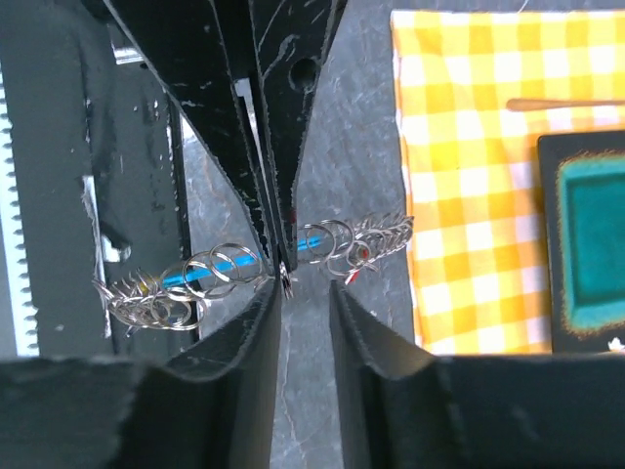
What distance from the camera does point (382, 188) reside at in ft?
1.106

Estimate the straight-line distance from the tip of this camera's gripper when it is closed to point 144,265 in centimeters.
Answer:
20.1

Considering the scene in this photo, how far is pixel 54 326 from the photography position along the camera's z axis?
11.40 inches

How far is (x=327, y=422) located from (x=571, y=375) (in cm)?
33.8

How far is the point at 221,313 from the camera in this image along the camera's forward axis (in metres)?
0.315

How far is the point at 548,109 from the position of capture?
0.361m

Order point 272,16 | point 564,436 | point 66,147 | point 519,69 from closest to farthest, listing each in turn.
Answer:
point 564,436 < point 272,16 < point 66,147 < point 519,69

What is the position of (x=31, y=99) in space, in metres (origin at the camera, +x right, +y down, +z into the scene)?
(-0.209, -0.102, 0.283)

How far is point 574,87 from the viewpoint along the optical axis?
0.365 meters

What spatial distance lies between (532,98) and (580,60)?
6.3cm

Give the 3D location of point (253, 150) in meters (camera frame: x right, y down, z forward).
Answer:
(-0.017, -0.025, 0.113)

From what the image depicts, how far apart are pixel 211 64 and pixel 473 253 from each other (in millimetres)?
316

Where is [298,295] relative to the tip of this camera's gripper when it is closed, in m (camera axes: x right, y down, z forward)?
(-0.009, 0.031, 0.178)

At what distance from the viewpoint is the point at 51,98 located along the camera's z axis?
0.285m

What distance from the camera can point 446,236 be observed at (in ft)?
1.126

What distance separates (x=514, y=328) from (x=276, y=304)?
311 mm

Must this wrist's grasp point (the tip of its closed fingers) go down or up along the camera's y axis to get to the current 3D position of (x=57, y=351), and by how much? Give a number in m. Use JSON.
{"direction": "down", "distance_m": 0.068}

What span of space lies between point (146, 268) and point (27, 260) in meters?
0.086

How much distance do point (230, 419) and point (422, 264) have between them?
306 mm

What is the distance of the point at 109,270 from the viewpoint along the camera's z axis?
0.297 meters

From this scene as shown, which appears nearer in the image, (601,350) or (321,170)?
(321,170)

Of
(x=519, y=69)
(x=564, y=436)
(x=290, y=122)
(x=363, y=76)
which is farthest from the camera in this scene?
(x=519, y=69)

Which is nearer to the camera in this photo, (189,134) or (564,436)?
(564,436)

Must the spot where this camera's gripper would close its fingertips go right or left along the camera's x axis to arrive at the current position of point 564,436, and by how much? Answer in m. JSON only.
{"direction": "right", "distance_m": 0.022}

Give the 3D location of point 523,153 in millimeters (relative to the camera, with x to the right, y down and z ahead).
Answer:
(201, -77, 357)

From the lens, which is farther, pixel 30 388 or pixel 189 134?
pixel 189 134

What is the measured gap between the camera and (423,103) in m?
0.333
